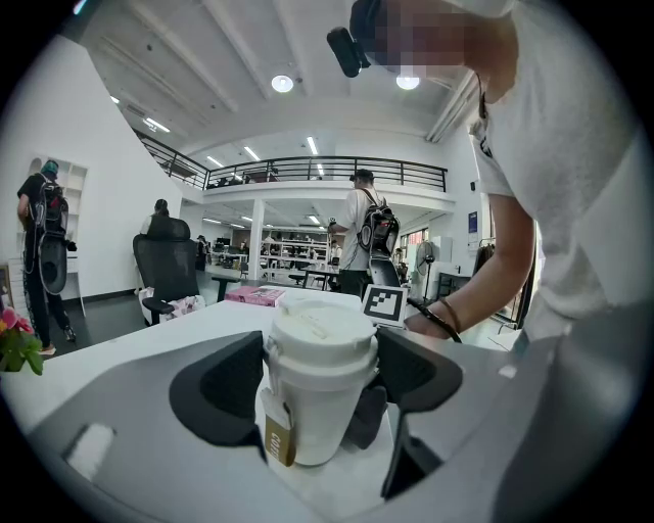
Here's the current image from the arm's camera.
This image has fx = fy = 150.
For the point at (225, 281) and the point at (190, 191), which is farther from the camera?
the point at (190, 191)
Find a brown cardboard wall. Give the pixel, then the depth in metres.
brown cardboard wall not found
Please tell me the depth of the cup as seen from the camera. I need it in metres.
0.06 meters
